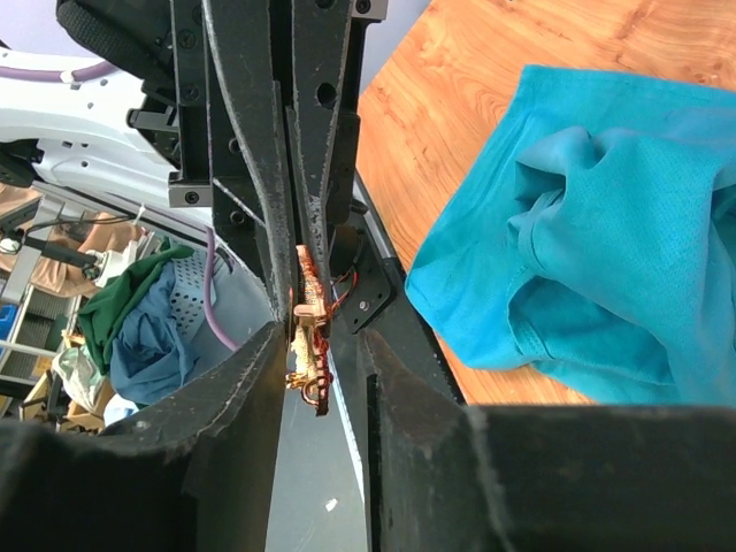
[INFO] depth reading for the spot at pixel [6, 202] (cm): 72
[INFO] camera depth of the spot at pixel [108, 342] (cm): 79
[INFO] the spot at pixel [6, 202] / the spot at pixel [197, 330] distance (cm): 35
